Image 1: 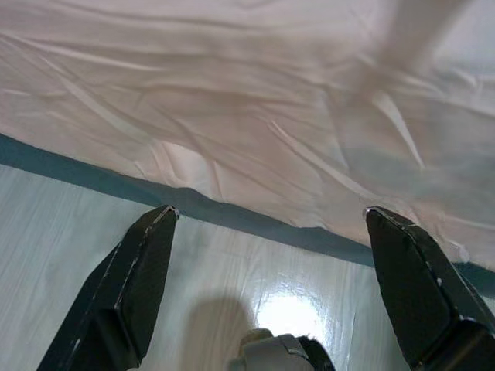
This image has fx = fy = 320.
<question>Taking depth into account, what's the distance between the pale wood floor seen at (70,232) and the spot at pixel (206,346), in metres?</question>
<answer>0.315</answer>
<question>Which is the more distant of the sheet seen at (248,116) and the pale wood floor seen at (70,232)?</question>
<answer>pale wood floor</answer>
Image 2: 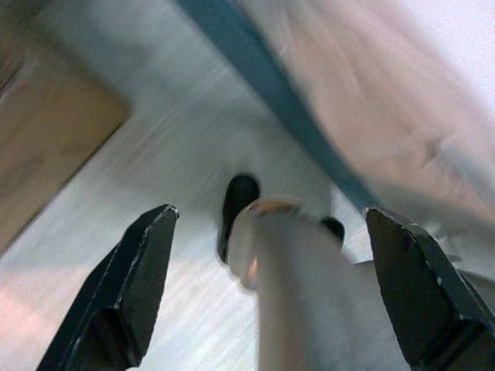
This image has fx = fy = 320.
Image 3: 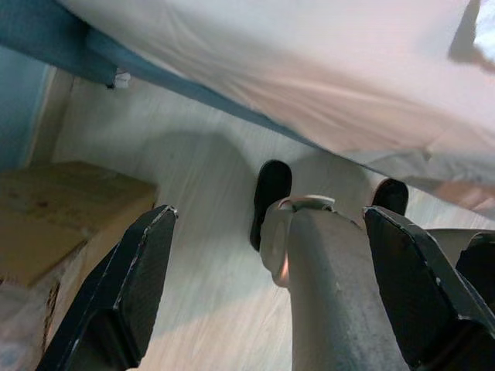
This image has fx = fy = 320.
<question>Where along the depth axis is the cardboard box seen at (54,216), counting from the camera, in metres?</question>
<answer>0.381</answer>
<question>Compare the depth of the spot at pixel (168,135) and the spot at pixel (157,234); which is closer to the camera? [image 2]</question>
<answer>spot at pixel (157,234)</answer>
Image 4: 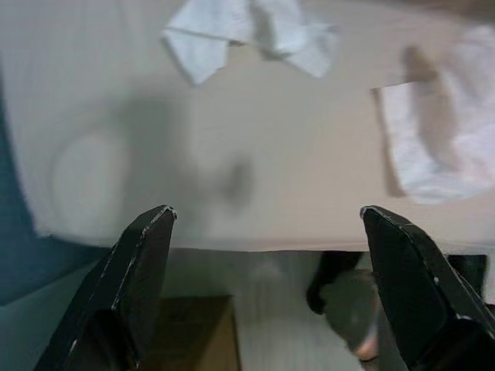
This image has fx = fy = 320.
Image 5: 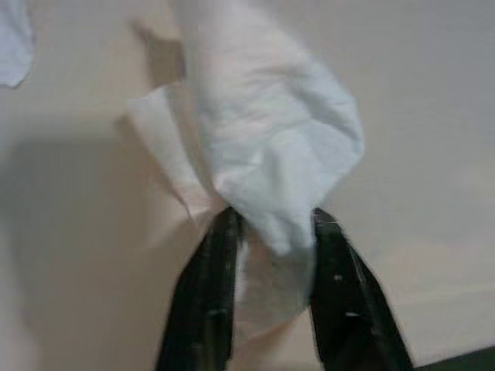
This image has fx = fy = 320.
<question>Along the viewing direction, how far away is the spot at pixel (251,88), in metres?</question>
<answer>0.087</answer>
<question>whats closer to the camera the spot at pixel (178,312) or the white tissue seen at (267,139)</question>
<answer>spot at pixel (178,312)</answer>
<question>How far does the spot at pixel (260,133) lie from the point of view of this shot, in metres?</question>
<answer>0.089</answer>
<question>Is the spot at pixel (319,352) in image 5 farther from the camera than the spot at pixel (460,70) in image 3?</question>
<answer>No.</answer>
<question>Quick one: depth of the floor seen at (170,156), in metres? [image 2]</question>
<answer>0.616</answer>
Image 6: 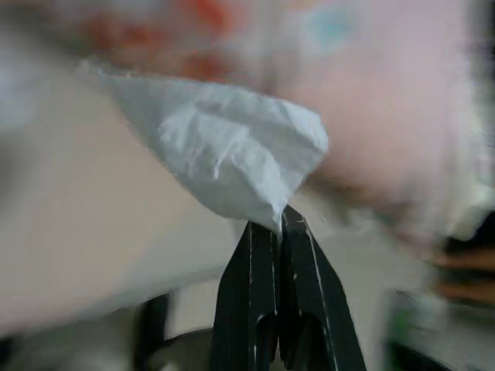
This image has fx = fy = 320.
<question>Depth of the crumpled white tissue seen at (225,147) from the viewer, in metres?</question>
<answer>0.089</answer>
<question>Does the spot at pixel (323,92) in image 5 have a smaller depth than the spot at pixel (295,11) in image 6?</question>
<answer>Yes.</answer>
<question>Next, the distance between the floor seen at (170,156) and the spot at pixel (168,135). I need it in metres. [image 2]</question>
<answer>0.039</answer>
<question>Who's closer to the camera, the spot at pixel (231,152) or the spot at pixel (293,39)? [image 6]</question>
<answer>spot at pixel (231,152)</answer>
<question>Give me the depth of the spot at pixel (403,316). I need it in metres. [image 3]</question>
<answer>0.084</answer>
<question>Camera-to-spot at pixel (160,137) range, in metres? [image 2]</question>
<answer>0.612</answer>
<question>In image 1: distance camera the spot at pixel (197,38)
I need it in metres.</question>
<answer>0.193</answer>
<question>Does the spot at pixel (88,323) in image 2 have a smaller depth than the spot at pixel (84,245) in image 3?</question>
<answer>Yes.</answer>
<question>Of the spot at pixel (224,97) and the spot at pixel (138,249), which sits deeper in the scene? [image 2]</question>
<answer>spot at pixel (224,97)</answer>
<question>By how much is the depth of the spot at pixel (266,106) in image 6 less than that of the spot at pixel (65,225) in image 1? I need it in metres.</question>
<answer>0.484</answer>
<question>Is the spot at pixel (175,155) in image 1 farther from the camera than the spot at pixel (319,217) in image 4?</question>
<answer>Yes.</answer>
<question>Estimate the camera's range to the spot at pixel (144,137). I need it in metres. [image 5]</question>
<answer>0.100</answer>
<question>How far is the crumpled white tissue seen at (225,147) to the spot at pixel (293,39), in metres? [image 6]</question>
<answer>0.182</answer>
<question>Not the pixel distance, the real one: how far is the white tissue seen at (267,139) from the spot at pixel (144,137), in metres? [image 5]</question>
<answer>0.040</answer>
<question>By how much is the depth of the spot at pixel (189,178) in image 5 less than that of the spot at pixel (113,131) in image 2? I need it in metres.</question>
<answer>0.498</answer>
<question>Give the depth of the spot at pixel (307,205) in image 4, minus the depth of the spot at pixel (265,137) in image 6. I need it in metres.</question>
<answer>0.176</answer>
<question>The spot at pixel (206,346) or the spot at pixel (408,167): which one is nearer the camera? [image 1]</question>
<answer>spot at pixel (408,167)</answer>
